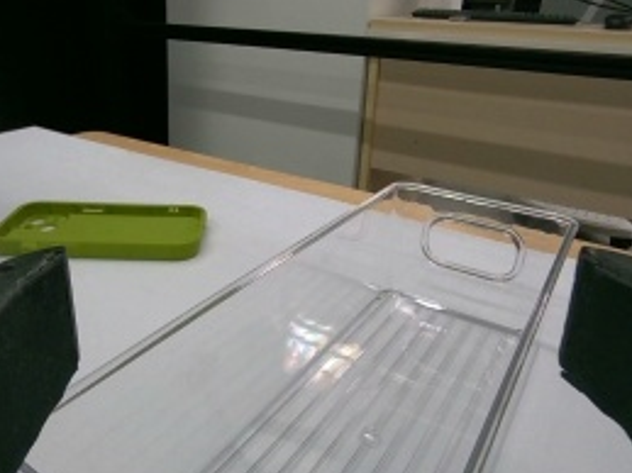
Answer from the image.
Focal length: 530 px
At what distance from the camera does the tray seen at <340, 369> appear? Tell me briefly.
About 0.27 m from the camera.
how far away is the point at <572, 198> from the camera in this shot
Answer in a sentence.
The depth is 1.38 m.
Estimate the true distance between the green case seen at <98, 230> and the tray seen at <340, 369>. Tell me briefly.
0.23 m or so.
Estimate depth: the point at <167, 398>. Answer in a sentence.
That's 0.18 m.
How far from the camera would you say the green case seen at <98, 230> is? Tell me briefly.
0.40 m from the camera.
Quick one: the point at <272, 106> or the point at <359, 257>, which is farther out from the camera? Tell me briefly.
The point at <272, 106>, I'd say.
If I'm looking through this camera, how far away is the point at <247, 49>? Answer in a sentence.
The point at <247, 49> sits about 1.64 m away.
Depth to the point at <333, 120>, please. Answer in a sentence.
I'd estimate 1.58 m.
